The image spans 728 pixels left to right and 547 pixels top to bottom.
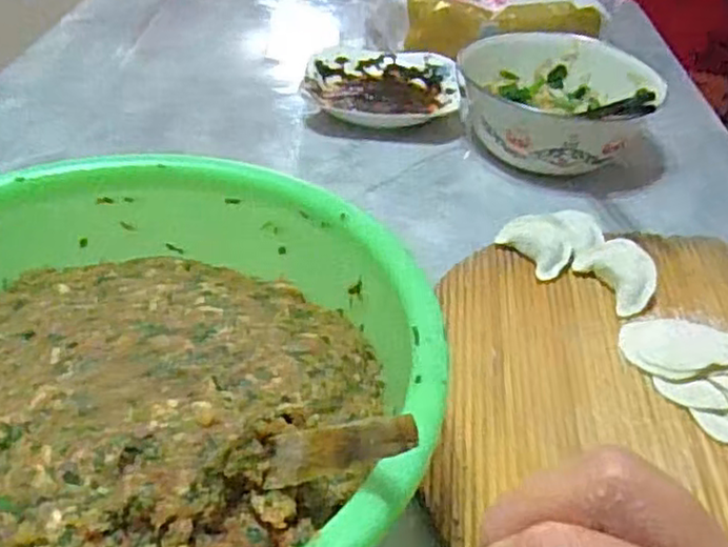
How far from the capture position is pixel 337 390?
385 mm

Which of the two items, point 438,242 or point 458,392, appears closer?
point 458,392

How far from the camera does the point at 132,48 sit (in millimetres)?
930

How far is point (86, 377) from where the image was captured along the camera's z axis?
369 millimetres

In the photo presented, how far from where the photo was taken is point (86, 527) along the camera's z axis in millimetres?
308

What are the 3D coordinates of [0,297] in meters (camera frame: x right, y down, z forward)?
(-0.212, 0.014, 0.426)

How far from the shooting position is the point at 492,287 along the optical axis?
0.567 metres

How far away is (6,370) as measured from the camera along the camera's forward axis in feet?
1.209

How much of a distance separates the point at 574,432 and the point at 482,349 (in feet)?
0.282

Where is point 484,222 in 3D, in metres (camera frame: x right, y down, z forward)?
(0.107, -0.045, 0.650)

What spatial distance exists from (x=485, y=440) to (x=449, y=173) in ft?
1.119

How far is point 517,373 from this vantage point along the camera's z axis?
498mm

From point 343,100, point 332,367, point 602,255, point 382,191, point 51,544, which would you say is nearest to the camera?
point 51,544

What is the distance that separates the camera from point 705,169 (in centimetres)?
77.0

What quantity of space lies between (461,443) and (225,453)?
0.544ft

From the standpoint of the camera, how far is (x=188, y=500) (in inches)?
12.64

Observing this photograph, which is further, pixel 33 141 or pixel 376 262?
pixel 33 141

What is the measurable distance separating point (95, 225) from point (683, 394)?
408 mm

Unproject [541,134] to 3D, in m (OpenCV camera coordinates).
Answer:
(0.167, -0.131, 0.687)

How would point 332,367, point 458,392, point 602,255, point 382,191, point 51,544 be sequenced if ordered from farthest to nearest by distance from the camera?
point 382,191, point 602,255, point 458,392, point 332,367, point 51,544

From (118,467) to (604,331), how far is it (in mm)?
353

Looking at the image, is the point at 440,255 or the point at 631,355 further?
the point at 440,255

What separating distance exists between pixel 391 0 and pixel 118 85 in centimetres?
37.2
